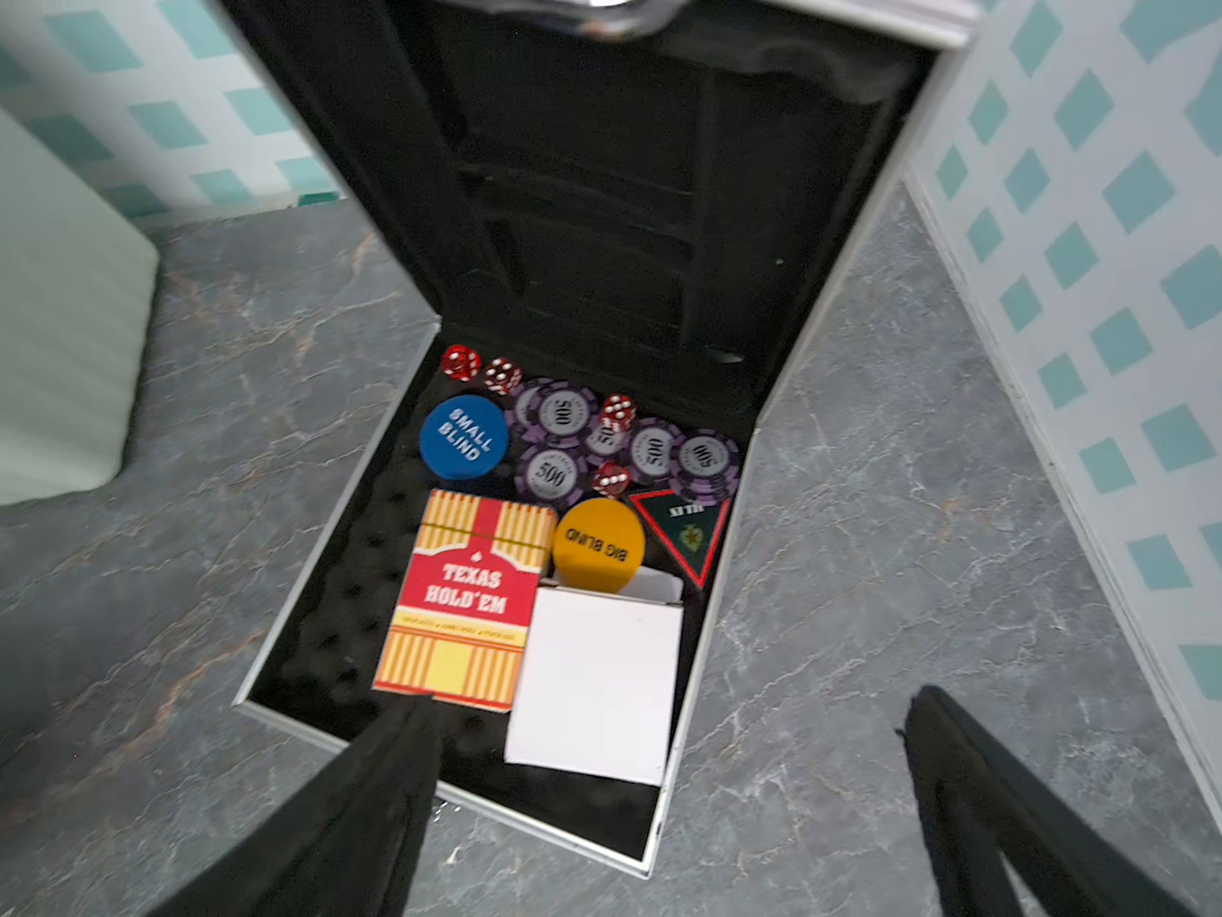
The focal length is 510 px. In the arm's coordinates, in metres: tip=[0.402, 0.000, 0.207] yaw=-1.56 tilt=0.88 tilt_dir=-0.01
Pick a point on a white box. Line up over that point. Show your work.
White box: pixel (599, 683)
Spot straight below the gripper: (658, 707)
Error right in the image ≈ -0.028 m
Error up in the image ≈ 0.009 m
Image right, in the arm's axes = (cos(yaw), sin(yaw)) = (cos(-1.56), sin(-1.56)) = (0.011, -1.000)
Image up, in the arm's axes = (-sin(yaw), cos(yaw)) = (1.000, 0.011)
Move = error right × image right + error up × image up = -0.028 × (0.011, -1.000) + 0.009 × (1.000, 0.011) = (0.009, 0.028) m
New position = tip + move = (0.402, 0.000) + (0.009, 0.028) = (0.411, 0.028) m
Length of the move = √(0.009² + 0.028²) = 0.029 m
Lined up already (within 0.02 m)? 0.029 ≥ 0.02, so no
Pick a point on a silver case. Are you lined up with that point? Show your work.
Silver case: pixel (540, 827)
Spot straight below the gripper: (658, 707)
Error right in the image ≈ -0.053 m
Error up in the image ≈ -0.047 m
Image right, in the arm's axes = (cos(yaw), sin(yaw)) = (cos(-1.56), sin(-1.56)) = (0.011, -1.000)
Image up, in the arm's axes = (-sin(yaw), cos(yaw)) = (1.000, 0.011)
Move = error right × image right + error up × image up = -0.053 × (0.011, -1.000) + (-0.047) × (1.000, 0.011) = (-0.048, 0.052) m
New position = tip + move = (0.402, 0.000) + (-0.048, 0.052) = (0.354, 0.052) m
Length of the move = √((-0.048)² + 0.052²) = 0.071 m
Lined up (within 0.02 m)? 0.071 ≥ 0.02, so no
